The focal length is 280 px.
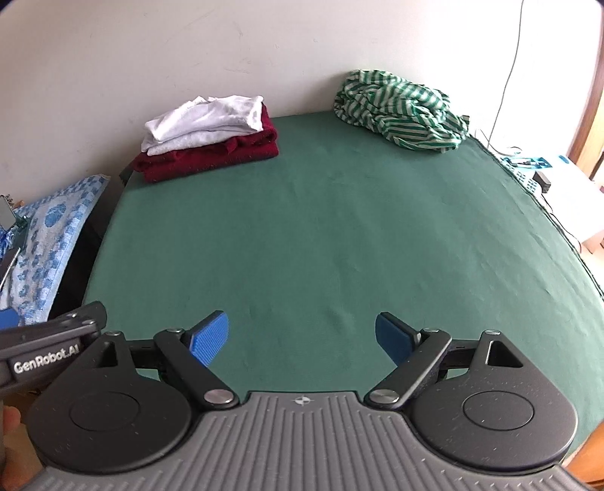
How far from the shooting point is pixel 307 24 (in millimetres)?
466

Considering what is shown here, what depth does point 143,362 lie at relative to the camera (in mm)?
80

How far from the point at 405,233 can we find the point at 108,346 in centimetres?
35.4

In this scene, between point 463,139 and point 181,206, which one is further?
point 463,139

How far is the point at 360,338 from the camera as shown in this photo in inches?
10.57

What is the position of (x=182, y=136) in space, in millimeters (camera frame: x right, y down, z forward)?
(-209, -194, 439)

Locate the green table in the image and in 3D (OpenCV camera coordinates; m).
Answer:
(321, 234), at (0.027, -0.015, 0.363)

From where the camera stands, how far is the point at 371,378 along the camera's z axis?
0.787 ft

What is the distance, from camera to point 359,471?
0.04 meters

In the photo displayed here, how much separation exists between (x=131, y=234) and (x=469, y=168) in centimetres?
61.0

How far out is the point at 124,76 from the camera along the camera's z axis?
45.2 cm

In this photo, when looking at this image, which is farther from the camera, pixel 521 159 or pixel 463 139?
pixel 521 159

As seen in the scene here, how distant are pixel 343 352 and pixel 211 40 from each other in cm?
62.1

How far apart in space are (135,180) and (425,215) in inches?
21.15

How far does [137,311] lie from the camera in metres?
0.30

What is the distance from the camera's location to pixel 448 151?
492 mm

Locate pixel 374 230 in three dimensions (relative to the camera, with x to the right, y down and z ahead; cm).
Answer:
(9.8, -2.1, 36.4)
